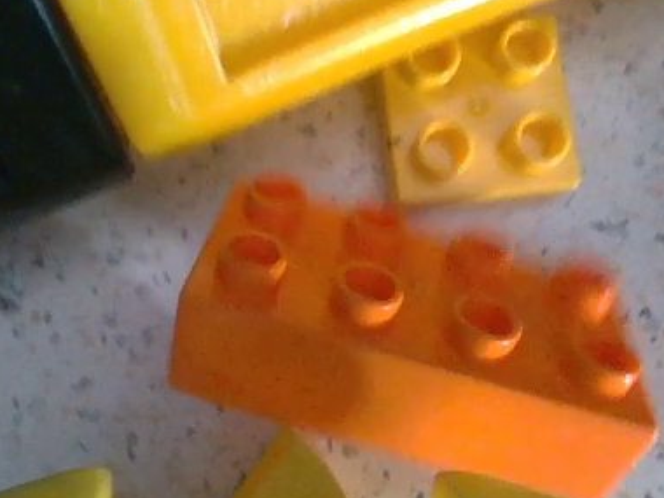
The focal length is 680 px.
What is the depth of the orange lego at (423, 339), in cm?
9.1
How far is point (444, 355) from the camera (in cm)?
9.0
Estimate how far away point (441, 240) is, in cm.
10.5
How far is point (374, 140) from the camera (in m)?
0.126
